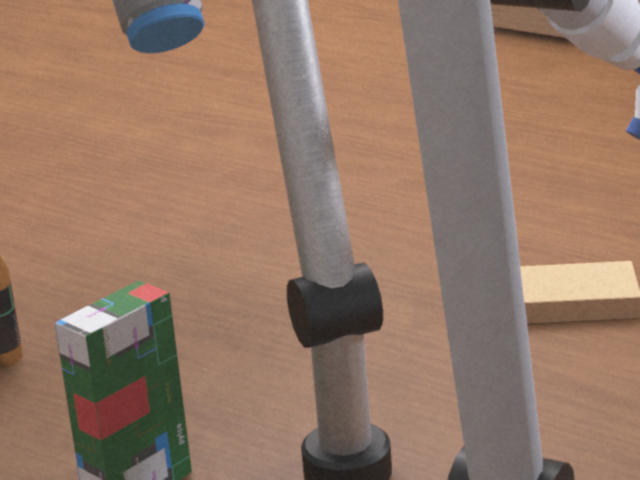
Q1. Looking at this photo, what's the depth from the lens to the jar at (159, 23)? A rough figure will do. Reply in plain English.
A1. It's about 1.7 m away.

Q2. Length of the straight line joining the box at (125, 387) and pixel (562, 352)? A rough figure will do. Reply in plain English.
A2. Around 0.4 m.

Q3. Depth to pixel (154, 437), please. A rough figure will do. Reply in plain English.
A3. Pixel (154, 437) sits about 1.5 m away.

